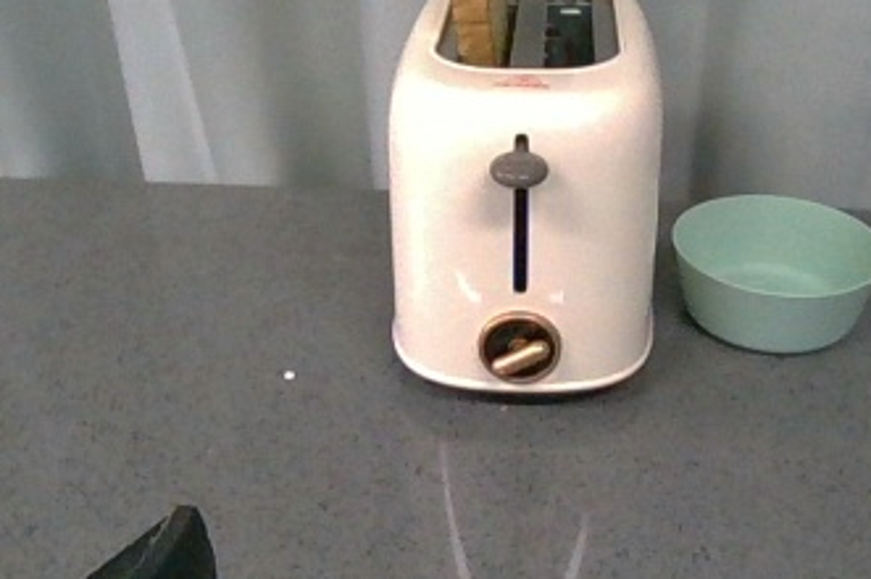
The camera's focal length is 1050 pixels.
How far does the hand need to go straight ahead to be even with the toaster at pixel <524, 159>? Measure in centimetres. Answer: 34.1
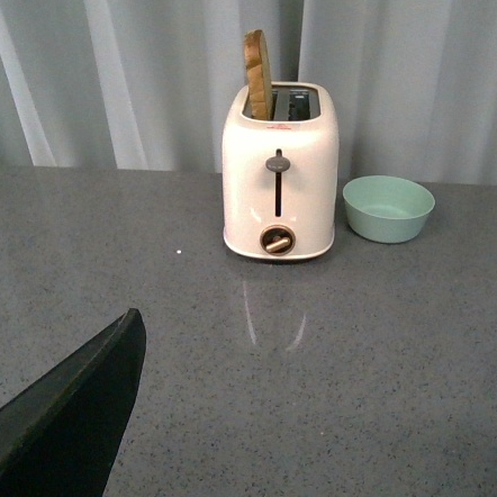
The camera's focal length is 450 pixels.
How far does the hand need to go straight ahead to be even with the toaster at pixel <278, 160>? Measure in centimetres. Answer: 34.1
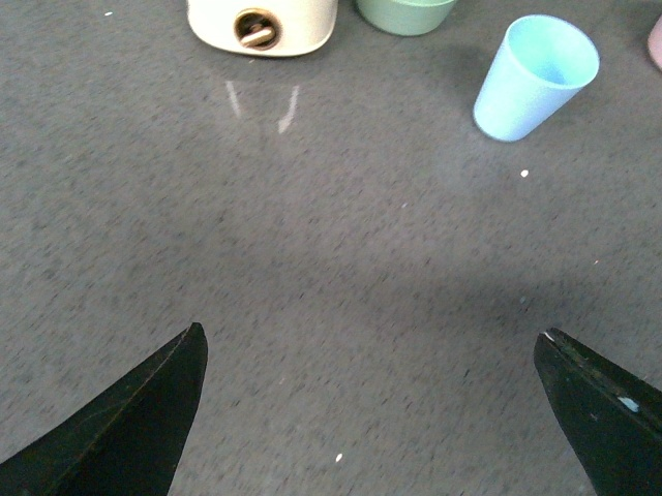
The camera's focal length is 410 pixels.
How far does the hand need to go straight ahead to be even with the cup at pixel <545, 59>? Measure in centimetres. Answer: 30.5
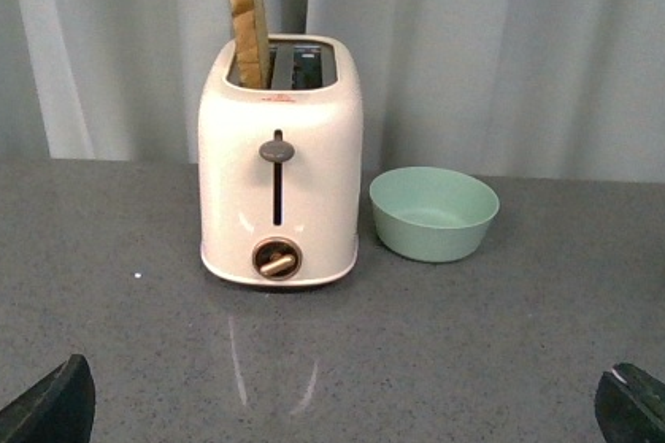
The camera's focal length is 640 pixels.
How far does the hand need to go straight ahead to be even with the toaster at pixel <278, 145>? Measure in centimetres. Answer: 33.8
